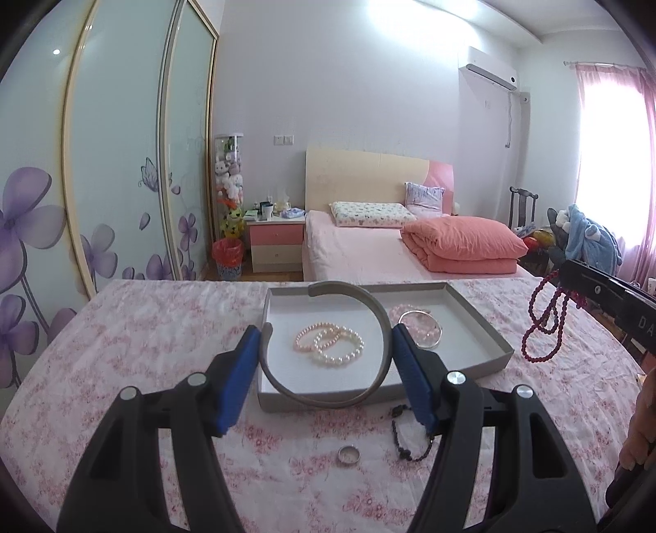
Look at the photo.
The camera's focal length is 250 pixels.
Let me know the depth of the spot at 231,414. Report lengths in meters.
0.07 meters

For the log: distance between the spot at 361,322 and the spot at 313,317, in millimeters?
75 millimeters

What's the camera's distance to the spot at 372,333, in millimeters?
354 millimeters

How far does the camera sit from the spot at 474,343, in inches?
13 inches

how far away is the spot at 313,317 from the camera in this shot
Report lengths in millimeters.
382 millimeters

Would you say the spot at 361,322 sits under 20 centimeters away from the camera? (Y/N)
N

